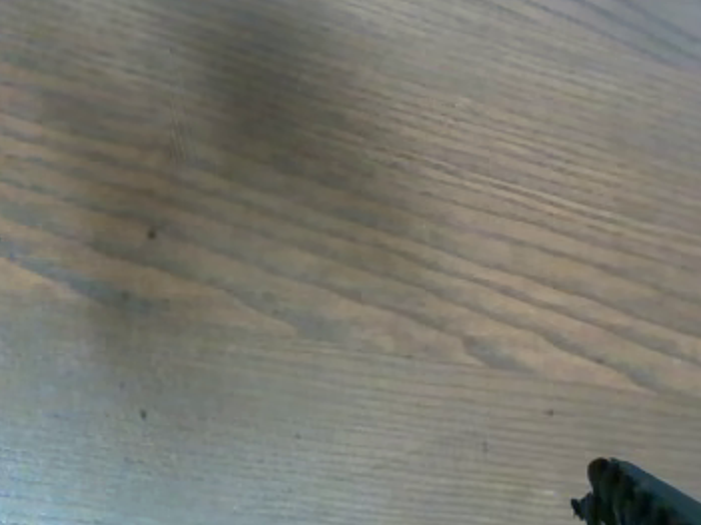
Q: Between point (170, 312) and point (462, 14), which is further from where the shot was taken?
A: point (462, 14)
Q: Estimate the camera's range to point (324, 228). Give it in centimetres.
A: roughly 30 cm
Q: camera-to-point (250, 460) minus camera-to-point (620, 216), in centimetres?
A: roughly -9 cm
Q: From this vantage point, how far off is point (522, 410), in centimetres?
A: roughly 31 cm
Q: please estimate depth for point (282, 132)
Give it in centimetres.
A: roughly 30 cm
